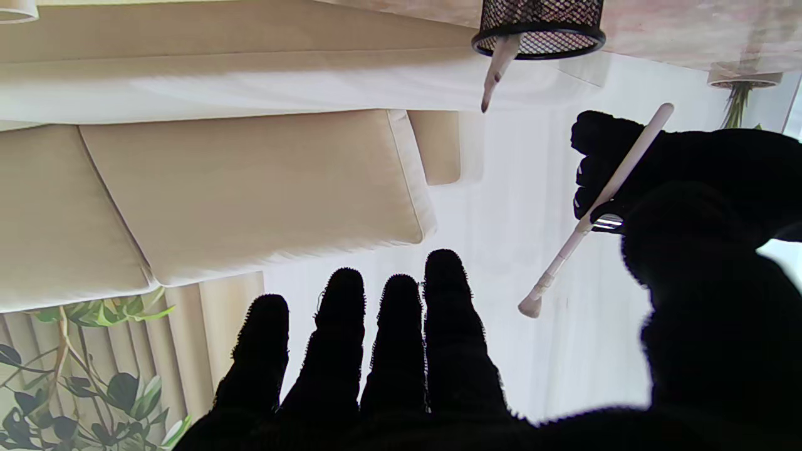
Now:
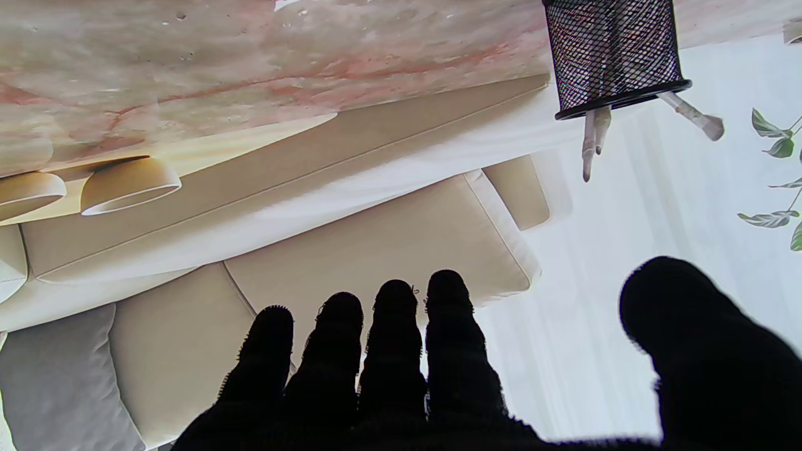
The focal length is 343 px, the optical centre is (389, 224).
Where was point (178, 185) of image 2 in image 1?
[33, 15]
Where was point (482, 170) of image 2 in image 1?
[407, 112]
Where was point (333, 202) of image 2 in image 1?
[232, 96]
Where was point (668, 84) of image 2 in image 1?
[581, 27]
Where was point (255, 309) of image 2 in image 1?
[112, 192]
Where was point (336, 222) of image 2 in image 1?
[232, 120]
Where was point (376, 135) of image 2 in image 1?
[301, 36]
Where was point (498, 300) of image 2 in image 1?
[387, 247]
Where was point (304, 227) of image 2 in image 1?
[191, 114]
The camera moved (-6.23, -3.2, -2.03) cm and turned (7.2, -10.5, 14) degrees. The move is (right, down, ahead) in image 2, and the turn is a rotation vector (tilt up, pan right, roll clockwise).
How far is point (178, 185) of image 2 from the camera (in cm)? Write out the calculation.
Match in image 1: (33, 15)
Lens distortion: too large to triangulate
Estimated depth ~ 48.1 cm
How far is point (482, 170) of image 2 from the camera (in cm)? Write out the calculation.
Match in image 1: (407, 112)
Lens distortion: small
With the camera's turn undone = (407, 112) rotated by (-7.2, 10.5, -14) degrees = (447, 147)
Parallax in x = 447 - 482 = -35 px
Pixels from centre = 447 - 389 = 58 px
Depth = (focal length * move right - pixels from centre * move ahead) / parallax = (343 * (-6.23) - 58 * (-2.03)) / (-35) = (-2136.89 - (-117.74)) / (-35) = -2019.15 / (-35) = 57.7 cm
